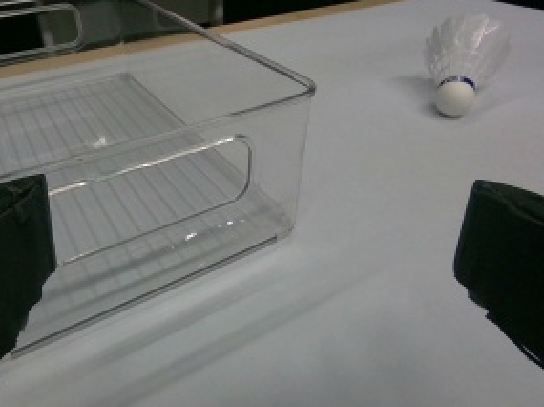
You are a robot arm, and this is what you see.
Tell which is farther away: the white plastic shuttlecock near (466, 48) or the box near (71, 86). the box
